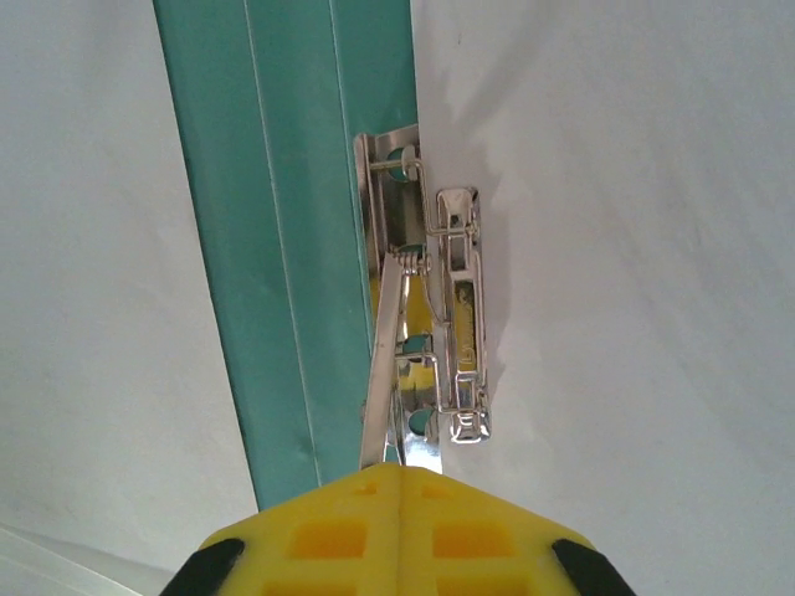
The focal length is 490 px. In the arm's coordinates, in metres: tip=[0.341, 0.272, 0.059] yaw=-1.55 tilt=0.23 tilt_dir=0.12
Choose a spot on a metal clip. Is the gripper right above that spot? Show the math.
Metal clip: at (426, 388)
Spot straight below the gripper: (404, 406)
Offset right in the picture ≈ 0.006 m
Offset up in the picture ≈ 0.006 m
Picture right, in the arm's axes = (cos(yaw), sin(yaw)) = (cos(-1.55), sin(-1.55)) = (0.021, -1.000)
Picture up, in the arm's axes = (-sin(yaw), cos(yaw)) = (1.000, 0.021)
Move = offset right * picture right + offset up * picture up = 0.006 * (0.021, -1.000) + 0.006 * (1.000, 0.021) = (0.006, -0.006) m
Goal = tip + move = (0.341, 0.272) + (0.006, -0.006) = (0.347, 0.266) m
Length of the move = sqrt(0.006^2 + (-0.006)^2) = 0.008 m
Lined up (within 0.02 m)? 0.008 < 0.02, so yes
